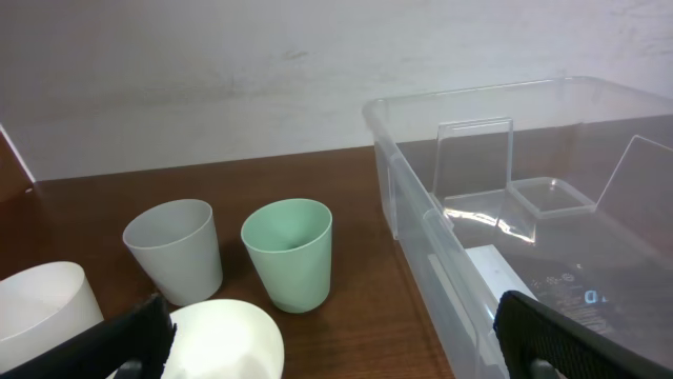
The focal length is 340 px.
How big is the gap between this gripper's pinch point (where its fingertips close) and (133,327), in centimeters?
4.9

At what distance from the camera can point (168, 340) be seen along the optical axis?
0.094m

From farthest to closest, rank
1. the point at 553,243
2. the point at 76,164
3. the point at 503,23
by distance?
the point at 76,164, the point at 503,23, the point at 553,243

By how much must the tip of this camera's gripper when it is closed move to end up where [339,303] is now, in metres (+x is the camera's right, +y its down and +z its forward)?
(0.003, 0.072, 0.225)

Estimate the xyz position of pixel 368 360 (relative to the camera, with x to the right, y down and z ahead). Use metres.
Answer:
(0.025, 0.134, 0.268)

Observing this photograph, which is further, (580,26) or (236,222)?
(580,26)

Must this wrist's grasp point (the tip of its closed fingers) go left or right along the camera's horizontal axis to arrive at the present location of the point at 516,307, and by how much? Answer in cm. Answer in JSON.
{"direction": "right", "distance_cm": 4.6}

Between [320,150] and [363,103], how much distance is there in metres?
0.114

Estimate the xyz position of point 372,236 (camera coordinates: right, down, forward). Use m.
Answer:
(0.042, 0.054, 0.402)

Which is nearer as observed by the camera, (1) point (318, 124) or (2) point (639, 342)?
(2) point (639, 342)

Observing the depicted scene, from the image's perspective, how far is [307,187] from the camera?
0.519 metres

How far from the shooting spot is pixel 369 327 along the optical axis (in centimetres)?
29.4

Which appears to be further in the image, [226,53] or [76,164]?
[76,164]

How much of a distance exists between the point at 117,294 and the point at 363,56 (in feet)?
1.537

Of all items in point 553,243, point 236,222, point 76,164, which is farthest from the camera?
point 76,164

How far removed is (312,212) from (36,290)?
233 millimetres

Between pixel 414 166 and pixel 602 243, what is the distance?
21.3 centimetres

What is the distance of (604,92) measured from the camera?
1.221 ft

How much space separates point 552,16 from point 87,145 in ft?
2.666

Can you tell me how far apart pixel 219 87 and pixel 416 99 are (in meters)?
0.340

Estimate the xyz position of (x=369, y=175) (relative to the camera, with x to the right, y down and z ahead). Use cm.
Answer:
(5.0, -2.4, 53.4)

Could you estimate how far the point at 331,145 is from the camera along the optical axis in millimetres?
627

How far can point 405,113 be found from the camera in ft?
1.322

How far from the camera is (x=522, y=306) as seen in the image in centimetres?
8.4

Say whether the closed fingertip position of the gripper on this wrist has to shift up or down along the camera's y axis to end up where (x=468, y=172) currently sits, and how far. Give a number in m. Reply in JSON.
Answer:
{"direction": "up", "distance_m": 0.058}

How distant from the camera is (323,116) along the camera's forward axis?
599 mm

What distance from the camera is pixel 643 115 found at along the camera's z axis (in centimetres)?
33.5
